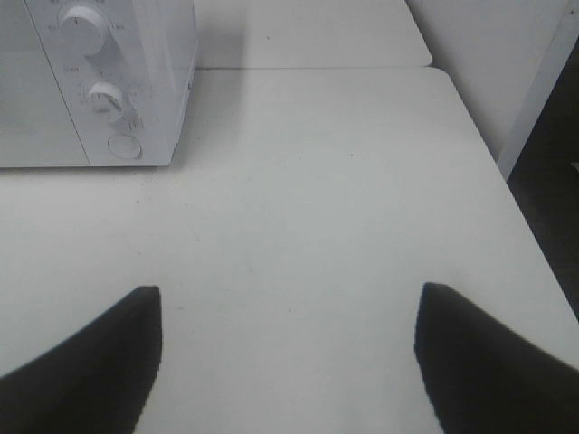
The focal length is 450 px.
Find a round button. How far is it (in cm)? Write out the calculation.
Pixel: (125, 146)
Opposite edges: (109, 146), (140, 146)
Size in pixels = 140 - 109 = 31 px
Actual size ~ 3.5 cm
Depth = focal length * actual size / size in pixels = 450 * 3.5 / 31 = 50.8 cm
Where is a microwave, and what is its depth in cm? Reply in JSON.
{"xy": [97, 71], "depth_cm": 44.2}
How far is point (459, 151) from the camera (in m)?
0.580
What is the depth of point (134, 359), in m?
0.099
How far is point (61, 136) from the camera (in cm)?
49.9
